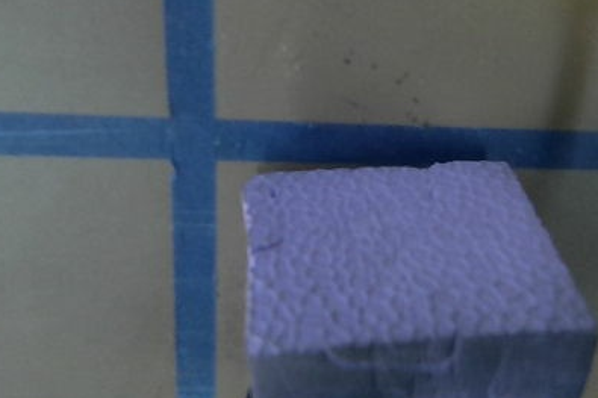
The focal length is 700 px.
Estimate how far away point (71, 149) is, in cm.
15.3
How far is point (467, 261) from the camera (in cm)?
12.8
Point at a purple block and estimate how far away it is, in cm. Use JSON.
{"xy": [412, 318], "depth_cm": 11.4}
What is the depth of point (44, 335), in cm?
17.3
